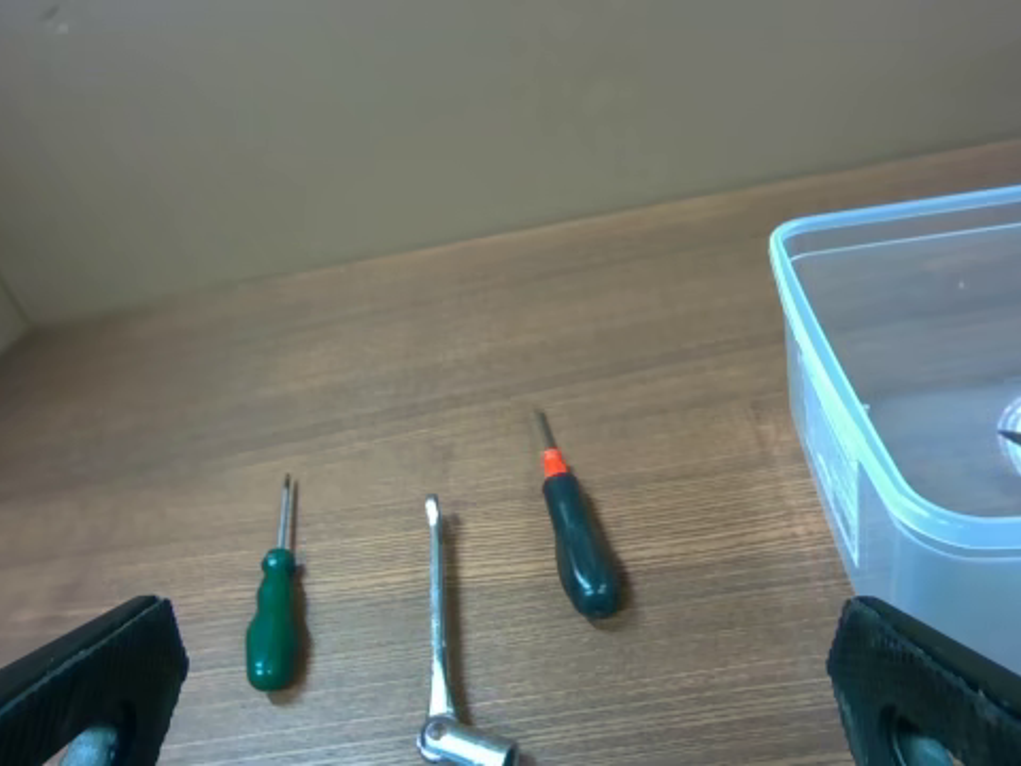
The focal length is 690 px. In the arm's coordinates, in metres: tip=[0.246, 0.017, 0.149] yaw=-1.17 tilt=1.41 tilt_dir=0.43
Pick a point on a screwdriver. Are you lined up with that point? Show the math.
Screwdriver: pixel (588, 575)
Spot straight below the gripper: below the image
Gap right in the image ≈ 0.003 m
Gap up in the image ≈ 0.123 m
Image right, in the arm's axes = (cos(yaw), sin(yaw)) = (cos(-1.17), sin(-1.17)) = (0.390, -0.921)
Image up, in the arm's axes = (-sin(yaw), cos(yaw)) = (0.921, 0.390)
Move = gap right * image right + gap up * image up = 0.003 * (0.390, -0.921) + 0.123 * (0.921, 0.390) = (0.114, 0.045) m
Goal = tip + move = (0.246, 0.017) + (0.114, 0.045) = (0.360, 0.062) m
Length of the move = sqrt(0.114^2 + 0.045^2) = 0.123 m
Lined up (within 0.02 m)? 0.123 >= 0.02, so no
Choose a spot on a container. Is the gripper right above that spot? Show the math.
Container: pixel (990, 305)
Spot straight below the gripper: below the image
Gap right in the image ≈ 0.201 m
Gap up in the image ≈ 0.217 m
Image right, in the arm's axes = (cos(yaw), sin(yaw)) = (cos(-1.17), sin(-1.17)) = (0.390, -0.921)
Image up, in the arm's axes = (-sin(yaw), cos(yaw)) = (0.921, 0.390)
Move = gap right * image right + gap up * image up = 0.201 * (0.390, -0.921) + 0.217 * (0.921, 0.390) = (0.278, -0.100) m
Goal = tip + move = (0.246, 0.017) + (0.278, -0.100) = (0.524, -0.083) m
Length of the move = sqrt(0.278^2 + (-0.100)^2) = 0.295 m
Lined up (within 0.02 m)? 0.295 >= 0.02, so no
